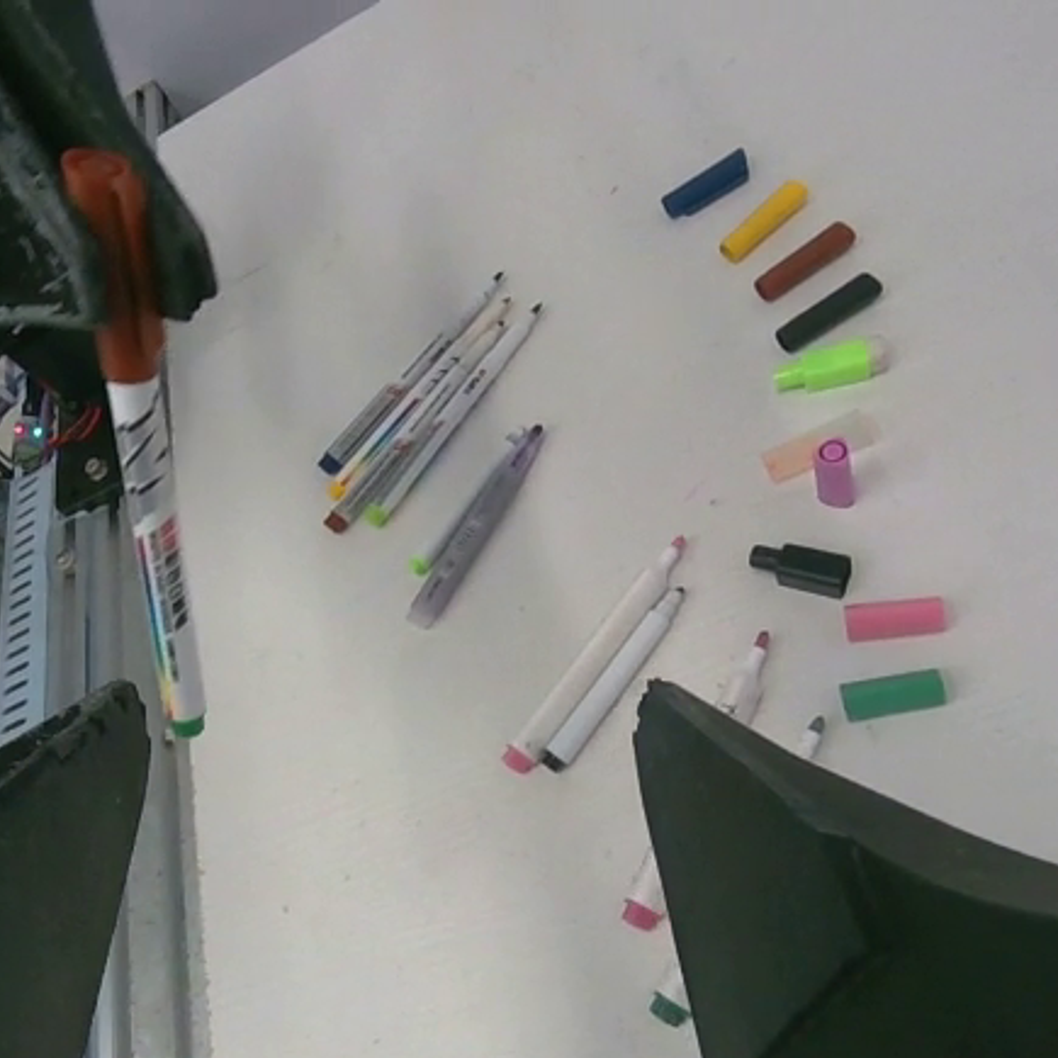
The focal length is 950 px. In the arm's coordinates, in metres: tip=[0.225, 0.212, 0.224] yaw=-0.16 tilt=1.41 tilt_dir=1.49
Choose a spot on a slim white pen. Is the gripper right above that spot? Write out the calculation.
Slim white pen: pixel (650, 584)
Going straight down, the gripper lands at: (669, 921)
Error right in the picture: about 0.010 m
Error up in the picture: about 0.121 m
Picture right, in the arm's axes = (cos(yaw), sin(yaw)) = (cos(-0.16), sin(-0.16)) = (0.987, -0.159)
Picture up, in the arm's axes = (-sin(yaw), cos(yaw)) = (0.159, 0.987)
Move = error right * picture right + error up * picture up = 0.010 * (0.987, -0.159) + 0.121 * (0.159, 0.987) = (0.029, 0.118) m
Target = tip + move = (0.225, 0.212) + (0.029, 0.118) = (0.254, 0.330) m
Length of the move = sqrt(0.029^2 + 0.118^2) = 0.122 m
Lined up (within 0.02 m)? 0.122 >= 0.02, so no
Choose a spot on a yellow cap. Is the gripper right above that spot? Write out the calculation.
Yellow cap: pixel (791, 195)
Going straight down, the gripper lands at: (669, 921)
Error right in the picture: about 0.095 m
Error up in the picture: about 0.296 m
Picture right, in the arm's axes = (cos(yaw), sin(yaw)) = (cos(-0.16), sin(-0.16)) = (0.987, -0.159)
Picture up, in the arm's axes = (-sin(yaw), cos(yaw)) = (0.159, 0.987)
Move = error right * picture right + error up * picture up = 0.095 * (0.987, -0.159) + 0.296 * (0.159, 0.987) = (0.141, 0.277) m
Target = tip + move = (0.225, 0.212) + (0.141, 0.277) = (0.366, 0.489) m
Length of the move = sqrt(0.141^2 + 0.277^2) = 0.311 m
Lined up (within 0.02 m)? 0.311 >= 0.02, so no
